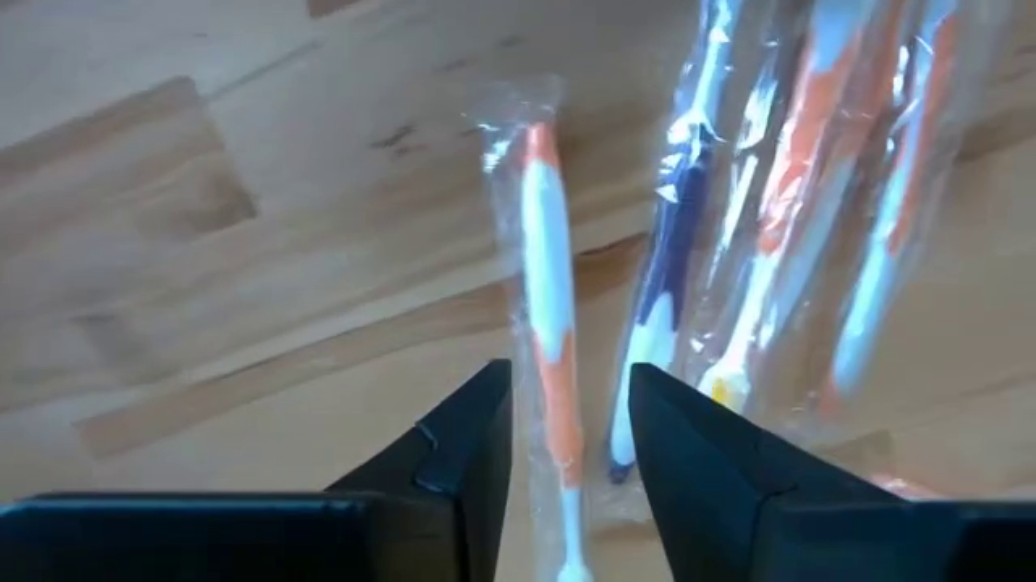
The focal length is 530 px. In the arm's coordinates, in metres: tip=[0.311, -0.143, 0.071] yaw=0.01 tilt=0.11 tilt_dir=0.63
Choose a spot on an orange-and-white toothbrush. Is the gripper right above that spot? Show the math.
Orange-and-white toothbrush: at (544, 217)
Going straight down, the gripper lands at: (538, 307)
Gap right in the image ≈ 0.002 m
Gap up in the image ≈ 0.027 m
Image right, in the arm's axes = (cos(yaw), sin(yaw)) = (cos(0.01), sin(0.01)) = (1.000, 0.010)
Image up, in the arm's axes = (-sin(yaw), cos(yaw)) = (-0.010, 1.000)
Move = gap right · image right + gap up · image up = 0.002 · (1.000, 0.010) + 0.027 · (-0.010, 1.000) = (0.002, 0.027) m
New position = tip + move = (0.311, -0.143) + (0.002, 0.027) = (0.313, -0.116) m
Length of the move = √(0.002² + 0.027²) = 0.027 m
Lined up (within 0.02 m)? 0.027 ≥ 0.02, so no
